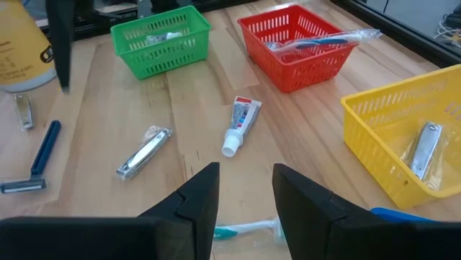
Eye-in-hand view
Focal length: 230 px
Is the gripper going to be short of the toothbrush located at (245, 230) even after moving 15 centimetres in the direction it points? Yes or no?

no

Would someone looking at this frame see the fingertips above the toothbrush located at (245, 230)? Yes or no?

yes

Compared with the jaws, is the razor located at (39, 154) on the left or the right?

left

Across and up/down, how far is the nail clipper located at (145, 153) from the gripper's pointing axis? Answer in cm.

10.8 centimetres to the left and 6.3 centimetres down

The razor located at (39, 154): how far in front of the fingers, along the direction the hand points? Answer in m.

about 0.162 metres

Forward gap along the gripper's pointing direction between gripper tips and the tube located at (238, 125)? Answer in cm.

about 16.1 centimetres

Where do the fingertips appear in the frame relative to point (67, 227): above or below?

above

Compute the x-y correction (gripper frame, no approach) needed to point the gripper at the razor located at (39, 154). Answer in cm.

24.5 centimetres to the left and 7.2 centimetres down

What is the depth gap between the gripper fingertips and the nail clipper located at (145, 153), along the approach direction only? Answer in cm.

about 14.8 centimetres

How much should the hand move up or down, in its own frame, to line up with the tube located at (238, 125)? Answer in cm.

3.3 centimetres down

